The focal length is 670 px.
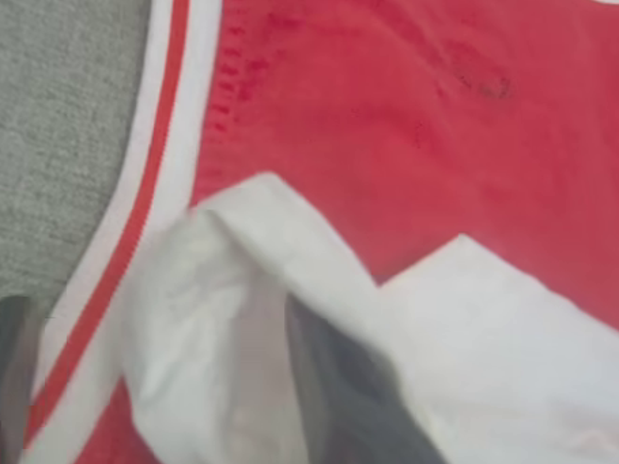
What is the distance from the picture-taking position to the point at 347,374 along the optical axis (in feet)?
0.29

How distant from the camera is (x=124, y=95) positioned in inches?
5.43

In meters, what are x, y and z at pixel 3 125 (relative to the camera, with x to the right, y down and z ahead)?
(-0.058, -0.021, 0.121)

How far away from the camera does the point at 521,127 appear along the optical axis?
206mm

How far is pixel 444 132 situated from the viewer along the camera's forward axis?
0.586ft

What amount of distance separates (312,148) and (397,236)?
0.03m

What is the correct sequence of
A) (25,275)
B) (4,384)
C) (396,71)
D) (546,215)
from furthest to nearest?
(546,215)
(396,71)
(25,275)
(4,384)

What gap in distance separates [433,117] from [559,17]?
89 mm

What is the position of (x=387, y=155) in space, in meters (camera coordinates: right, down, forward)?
(0.018, -0.018, 0.165)

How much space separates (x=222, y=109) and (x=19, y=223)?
0.05 m

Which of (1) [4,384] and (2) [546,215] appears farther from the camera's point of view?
(2) [546,215]

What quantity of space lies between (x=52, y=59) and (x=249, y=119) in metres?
0.04

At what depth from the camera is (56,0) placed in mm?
138

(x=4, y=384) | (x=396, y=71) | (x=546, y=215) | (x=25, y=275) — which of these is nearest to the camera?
(x=4, y=384)

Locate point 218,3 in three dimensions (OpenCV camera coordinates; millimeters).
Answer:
(-21, -52, 153)

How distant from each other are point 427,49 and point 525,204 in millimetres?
50

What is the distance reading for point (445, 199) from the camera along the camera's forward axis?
0.17 meters

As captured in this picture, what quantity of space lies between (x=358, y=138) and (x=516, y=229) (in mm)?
53

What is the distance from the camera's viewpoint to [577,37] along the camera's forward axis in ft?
0.78

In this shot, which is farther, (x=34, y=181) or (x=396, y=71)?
(x=396, y=71)

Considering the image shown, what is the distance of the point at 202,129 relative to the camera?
0.14m

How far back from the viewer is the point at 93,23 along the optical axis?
5.55 inches
